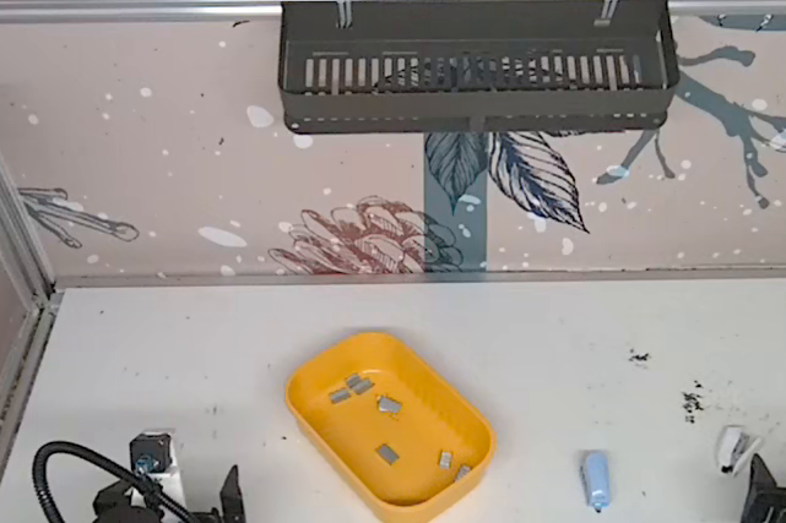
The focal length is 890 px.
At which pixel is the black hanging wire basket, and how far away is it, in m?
(410, 69), 1.075 m
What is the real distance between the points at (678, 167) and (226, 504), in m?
0.716
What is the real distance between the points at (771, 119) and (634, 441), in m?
0.435
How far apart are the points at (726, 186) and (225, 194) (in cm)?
66.3
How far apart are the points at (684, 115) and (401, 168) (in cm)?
35.7
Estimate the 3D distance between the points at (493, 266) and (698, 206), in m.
0.289
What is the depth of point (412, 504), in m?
0.933
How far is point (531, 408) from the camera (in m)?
1.097
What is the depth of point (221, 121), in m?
1.100
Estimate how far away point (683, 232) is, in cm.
123.6
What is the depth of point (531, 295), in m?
1.255
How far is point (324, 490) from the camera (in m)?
1.018
